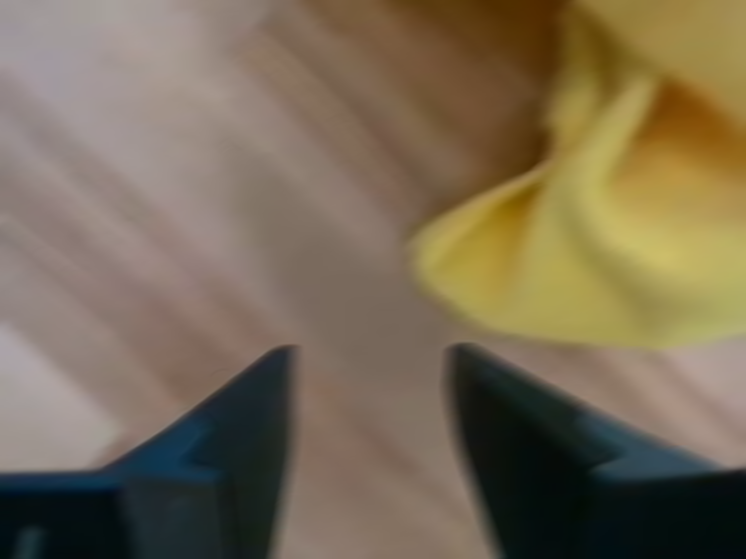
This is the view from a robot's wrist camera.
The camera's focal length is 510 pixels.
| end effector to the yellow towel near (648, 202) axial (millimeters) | 27 |
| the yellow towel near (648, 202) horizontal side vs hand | right |
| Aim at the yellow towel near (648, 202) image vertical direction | up |
